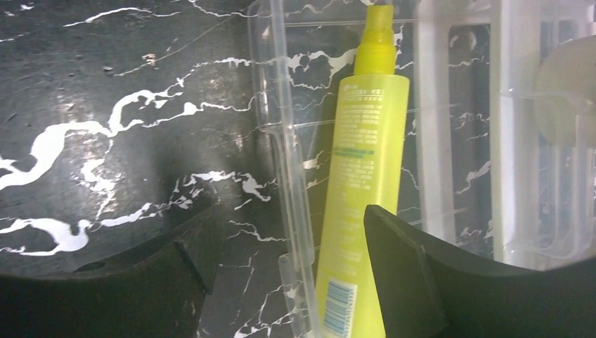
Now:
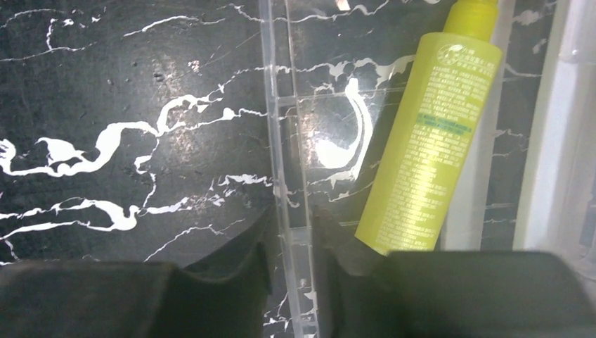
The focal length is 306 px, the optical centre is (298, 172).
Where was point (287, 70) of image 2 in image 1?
[246, 63]
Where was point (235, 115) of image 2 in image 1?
[197, 109]
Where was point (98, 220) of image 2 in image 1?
[36, 243]
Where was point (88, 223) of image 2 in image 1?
[23, 249]
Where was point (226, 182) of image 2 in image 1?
[192, 182]
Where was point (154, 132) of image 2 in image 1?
[106, 132]
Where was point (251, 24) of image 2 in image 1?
[207, 17]
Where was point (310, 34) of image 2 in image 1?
[265, 28]
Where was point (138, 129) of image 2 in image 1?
[86, 130]
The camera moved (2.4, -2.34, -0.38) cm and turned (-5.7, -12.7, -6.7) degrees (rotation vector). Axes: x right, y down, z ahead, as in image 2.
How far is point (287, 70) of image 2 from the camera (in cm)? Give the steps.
Same point in image 1: (246, 63)
Lens distortion: small
Corrected for the turn = (246, 63) rotated by (5.7, 12.7, 6.7) degrees = (329, 27)
Disparity in y = 27 - 70 = -43 px
Pixels from centre = 27 - 172 = -145 px
Depth = (focal length * move down - pixels from centre * move ahead) / disparity = (306 * (-2.34) - (-145) * (-0.38)) / (-43) = (-716.04 - 55.1) / (-43) = -771.14 / (-43) = 17.9 cm
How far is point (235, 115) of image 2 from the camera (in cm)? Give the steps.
Same point in image 1: (197, 109)
Lens distortion: small
Corrected for the turn = (197, 109) rotated by (5.7, 12.7, 6.7) degrees = (276, 73)
Disparity in y = 73 - 115 = -42 px
Pixels from centre = 73 - 172 = -99 px
Depth = (focal length * move down - pixels from centre * move ahead) / disparity = (306 * (-2.34) - (-99) * (-0.38)) / (-42) = (-716.04 - 37.62) / (-42) = -753.66 / (-42) = 17.9 cm
